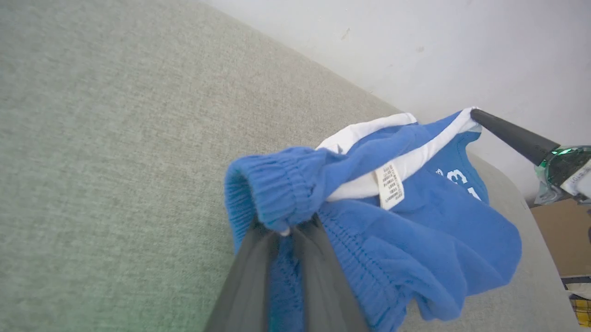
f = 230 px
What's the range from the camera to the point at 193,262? 101 mm
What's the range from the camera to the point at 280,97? 186 mm
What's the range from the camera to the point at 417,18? 336 mm
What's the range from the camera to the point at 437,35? 357 mm
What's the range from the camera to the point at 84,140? 103 mm
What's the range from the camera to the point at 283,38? 378 mm
